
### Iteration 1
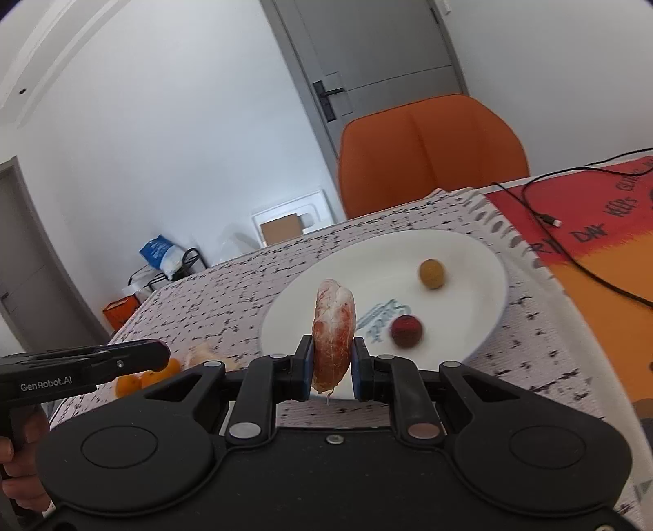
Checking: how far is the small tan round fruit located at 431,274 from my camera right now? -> ~10.2 inches
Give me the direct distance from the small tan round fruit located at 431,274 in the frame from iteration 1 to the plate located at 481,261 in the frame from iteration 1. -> ~1.9 inches

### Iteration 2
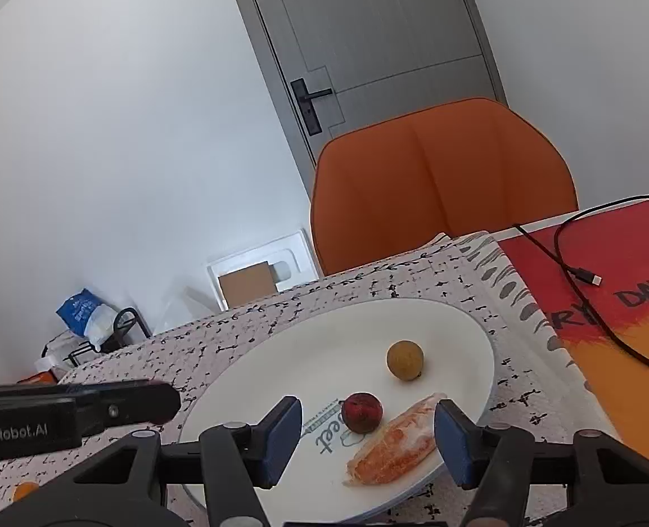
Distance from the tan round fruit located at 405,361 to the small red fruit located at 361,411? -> ~1.9 inches
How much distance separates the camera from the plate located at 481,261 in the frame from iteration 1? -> ~9.2 inches
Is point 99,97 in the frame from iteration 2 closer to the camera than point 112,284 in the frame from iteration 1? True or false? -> true

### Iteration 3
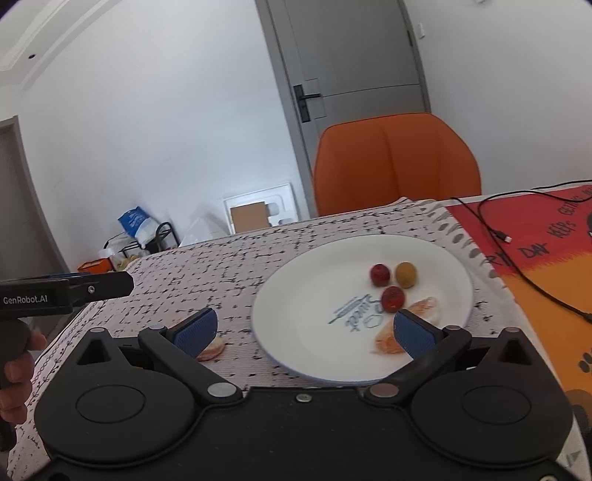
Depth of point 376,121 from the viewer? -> ~29.4 inches
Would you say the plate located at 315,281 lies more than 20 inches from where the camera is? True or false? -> false
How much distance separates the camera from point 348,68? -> ~54.3 inches
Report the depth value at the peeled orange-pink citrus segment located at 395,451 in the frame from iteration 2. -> ~7.7 inches
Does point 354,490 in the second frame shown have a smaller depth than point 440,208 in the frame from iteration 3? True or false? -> true
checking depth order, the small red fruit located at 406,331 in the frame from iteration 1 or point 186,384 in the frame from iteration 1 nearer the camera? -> point 186,384 in the frame from iteration 1
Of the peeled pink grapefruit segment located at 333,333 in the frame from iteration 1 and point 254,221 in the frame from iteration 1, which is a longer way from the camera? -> point 254,221 in the frame from iteration 1
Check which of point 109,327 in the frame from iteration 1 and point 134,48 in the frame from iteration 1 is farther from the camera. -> point 109,327 in the frame from iteration 1
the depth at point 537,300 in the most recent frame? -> ~8.2 inches
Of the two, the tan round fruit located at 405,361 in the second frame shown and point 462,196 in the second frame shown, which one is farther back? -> point 462,196 in the second frame shown
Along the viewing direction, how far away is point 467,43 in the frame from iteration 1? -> ~41.7 inches
